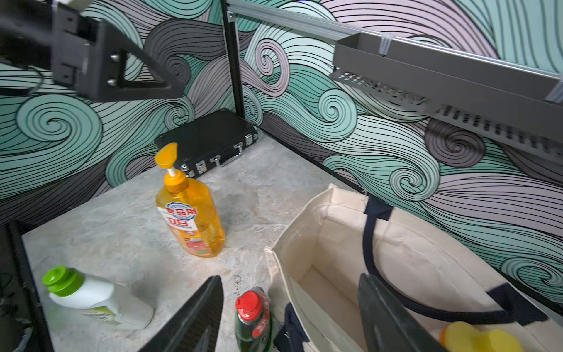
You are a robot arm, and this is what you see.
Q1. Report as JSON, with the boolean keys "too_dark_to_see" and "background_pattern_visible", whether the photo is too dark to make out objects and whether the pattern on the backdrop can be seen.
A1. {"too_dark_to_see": false, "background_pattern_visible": true}

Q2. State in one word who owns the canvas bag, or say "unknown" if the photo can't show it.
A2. Unknown

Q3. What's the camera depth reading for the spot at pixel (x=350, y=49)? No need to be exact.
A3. The depth is 354 mm.

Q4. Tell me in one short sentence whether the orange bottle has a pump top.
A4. Yes, the orange bottle has a pump top.

